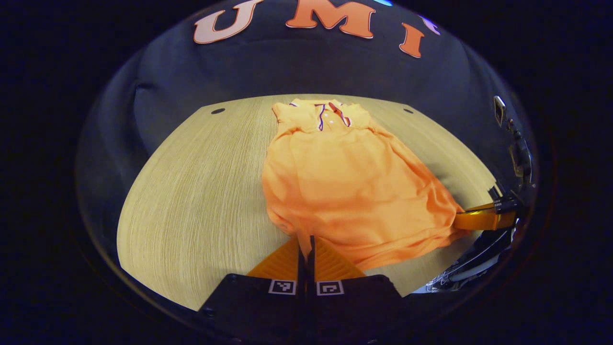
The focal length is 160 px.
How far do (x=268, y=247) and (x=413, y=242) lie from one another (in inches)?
7.12

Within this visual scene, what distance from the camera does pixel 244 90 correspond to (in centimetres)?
52.6

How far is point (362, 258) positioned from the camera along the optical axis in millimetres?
137

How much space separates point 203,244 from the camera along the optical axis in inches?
5.58

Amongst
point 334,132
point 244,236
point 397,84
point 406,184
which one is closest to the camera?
point 244,236

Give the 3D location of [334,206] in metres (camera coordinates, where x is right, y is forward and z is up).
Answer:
(0.037, 0.189, -0.044)

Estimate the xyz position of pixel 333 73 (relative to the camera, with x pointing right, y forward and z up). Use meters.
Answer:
(0.118, 0.518, 0.506)

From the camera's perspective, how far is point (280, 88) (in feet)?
1.82

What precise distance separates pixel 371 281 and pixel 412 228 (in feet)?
0.47

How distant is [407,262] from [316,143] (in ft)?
0.89

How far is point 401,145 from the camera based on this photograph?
291 mm

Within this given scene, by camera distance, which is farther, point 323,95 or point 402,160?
point 323,95

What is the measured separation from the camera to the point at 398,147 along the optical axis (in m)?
0.29

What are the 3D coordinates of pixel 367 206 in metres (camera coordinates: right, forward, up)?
(0.081, 0.187, -0.046)

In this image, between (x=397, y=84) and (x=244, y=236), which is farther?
(x=397, y=84)

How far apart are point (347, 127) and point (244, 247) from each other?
1.124 feet

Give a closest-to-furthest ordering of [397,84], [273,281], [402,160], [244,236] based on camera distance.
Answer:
[273,281], [244,236], [402,160], [397,84]

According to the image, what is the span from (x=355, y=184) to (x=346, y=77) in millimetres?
618

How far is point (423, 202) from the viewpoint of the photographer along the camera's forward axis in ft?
0.62

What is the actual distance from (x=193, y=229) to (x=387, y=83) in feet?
3.05

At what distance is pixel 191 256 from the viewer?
12.5cm

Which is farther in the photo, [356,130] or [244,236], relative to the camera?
[356,130]

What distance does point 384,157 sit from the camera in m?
0.26
